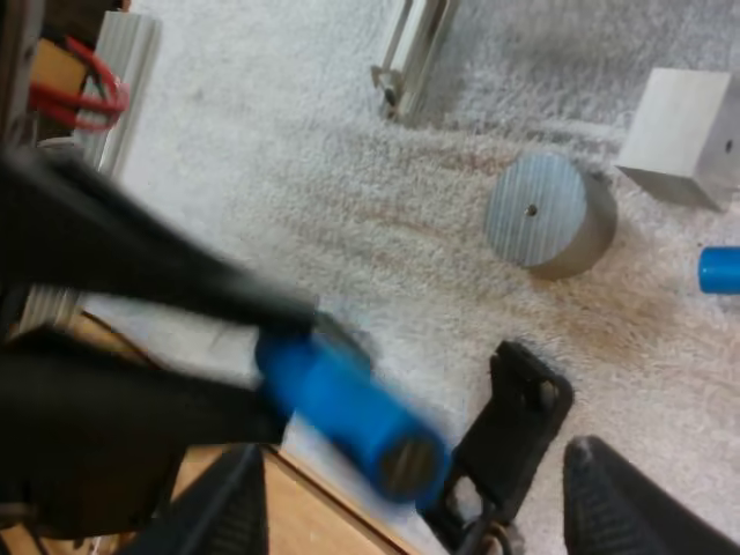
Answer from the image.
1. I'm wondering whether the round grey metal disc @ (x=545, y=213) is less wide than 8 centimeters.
Yes.
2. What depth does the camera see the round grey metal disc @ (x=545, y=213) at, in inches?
Roughly 11.7 inches.
